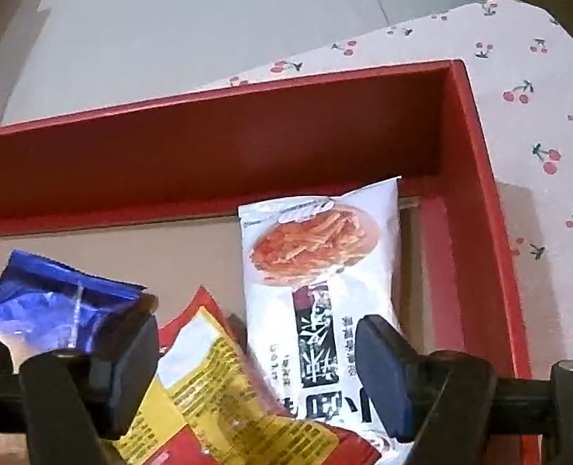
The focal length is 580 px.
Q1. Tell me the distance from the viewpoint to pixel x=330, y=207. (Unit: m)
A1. The camera is 0.234 m from pixel x=330, y=207.

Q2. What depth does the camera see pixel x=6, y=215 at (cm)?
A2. Around 28.8 cm.

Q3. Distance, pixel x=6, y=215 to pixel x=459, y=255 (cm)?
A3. My estimate is 23.0 cm.

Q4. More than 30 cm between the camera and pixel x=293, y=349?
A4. no

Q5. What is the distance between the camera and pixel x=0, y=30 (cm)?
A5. I'd say 95.4 cm.

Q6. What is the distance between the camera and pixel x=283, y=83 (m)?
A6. Depth: 0.213 m.

